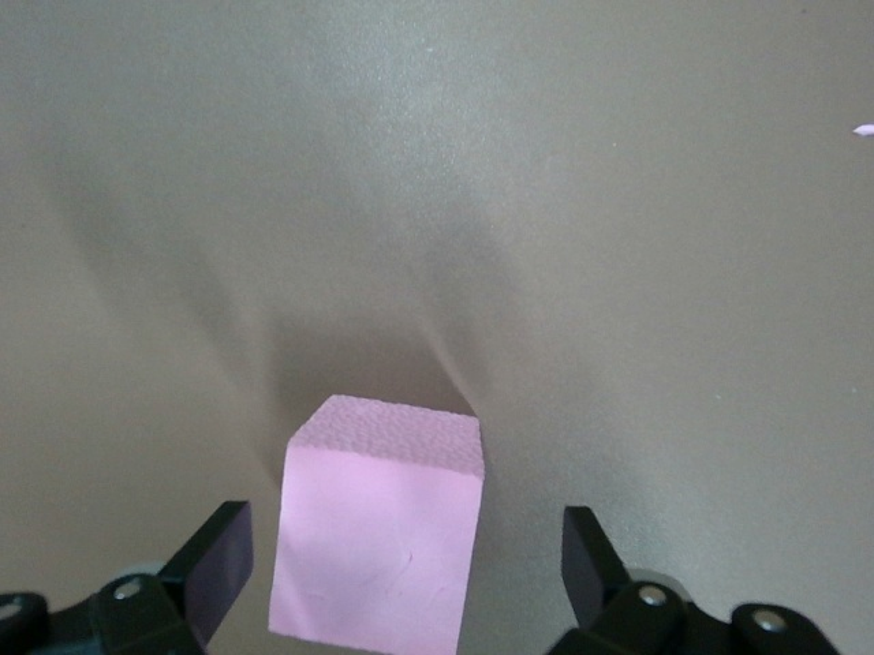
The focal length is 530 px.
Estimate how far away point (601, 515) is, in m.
0.219
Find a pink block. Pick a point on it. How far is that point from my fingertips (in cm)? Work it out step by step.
Where the fingertips would meet: pixel (408, 533), depth ≈ 16.4 cm
Pink block: pixel (384, 478), depth ≈ 15.7 cm
Ahead = object depth − fingertip depth = 15.7 − 16.4 = -0.7 cm
Right of the fingertips ≈ -0.7 cm
Down from the fingertips ≈ -1.9 cm
Straight-line distance = √(ahead² + right² + down²) = √((-0.7)² + (-0.7)² + (-1.9)²) = 2.1 cm
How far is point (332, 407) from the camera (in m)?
0.198
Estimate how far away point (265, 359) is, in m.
0.215
